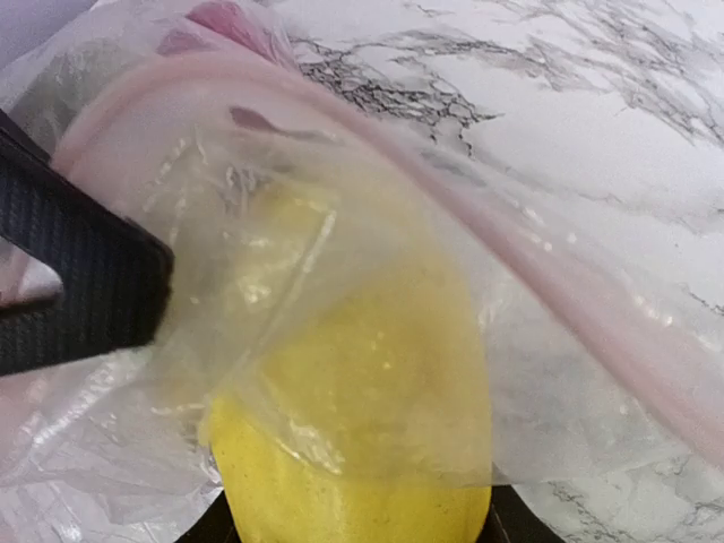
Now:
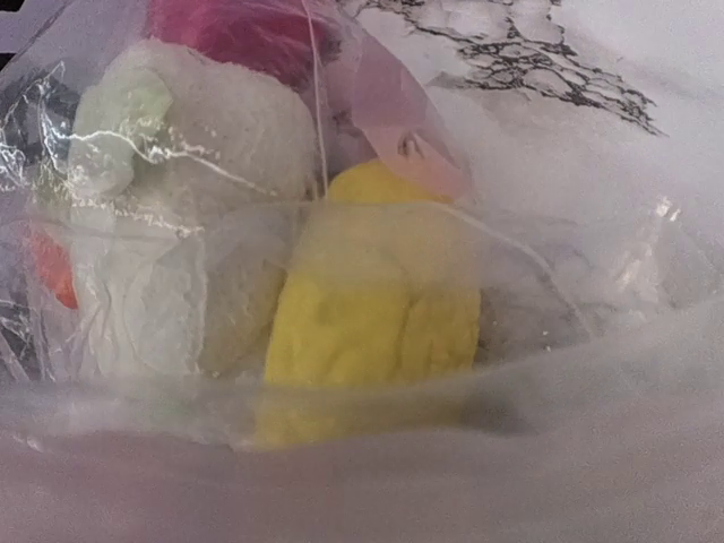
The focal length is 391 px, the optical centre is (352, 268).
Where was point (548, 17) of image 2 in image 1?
[460, 136]
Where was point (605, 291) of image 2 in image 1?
[506, 316]
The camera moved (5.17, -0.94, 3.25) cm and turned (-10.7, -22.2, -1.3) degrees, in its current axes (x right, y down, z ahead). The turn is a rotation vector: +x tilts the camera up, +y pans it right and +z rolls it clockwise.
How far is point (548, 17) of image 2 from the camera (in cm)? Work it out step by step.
Match in image 1: (460, 136)
Lens distortion: too large to triangulate
Depth ≈ 10.0 cm
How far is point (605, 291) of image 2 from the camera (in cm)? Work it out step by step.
Match in image 1: (506, 316)
Lens distortion: too large to triangulate
Depth ≈ 8.6 cm
